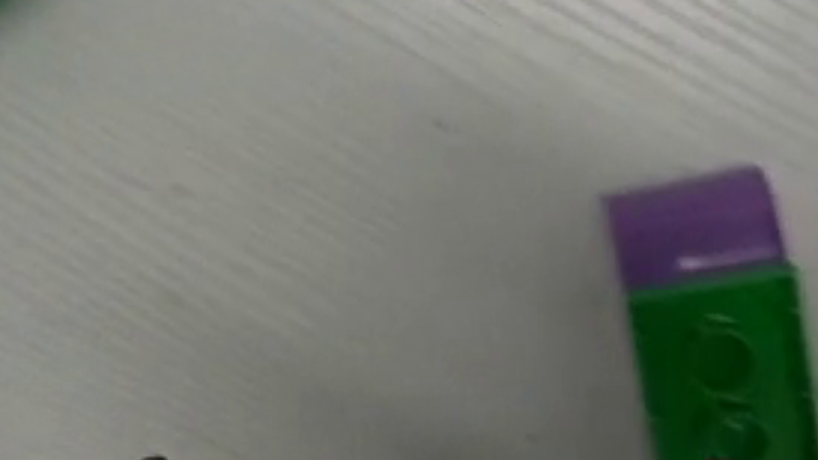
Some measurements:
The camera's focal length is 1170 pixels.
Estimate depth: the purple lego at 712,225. 223 mm.
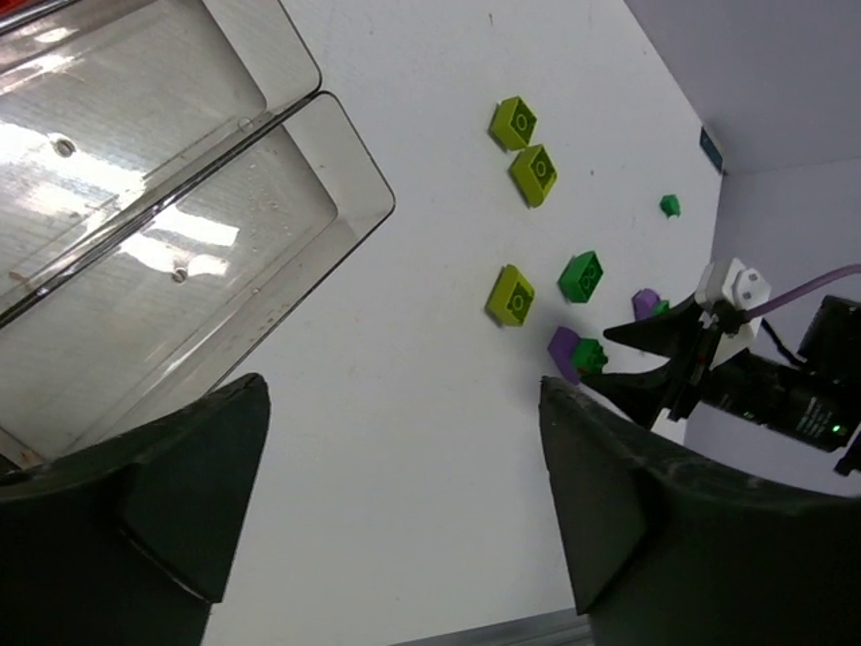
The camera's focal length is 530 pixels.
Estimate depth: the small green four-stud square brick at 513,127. 455 mm.
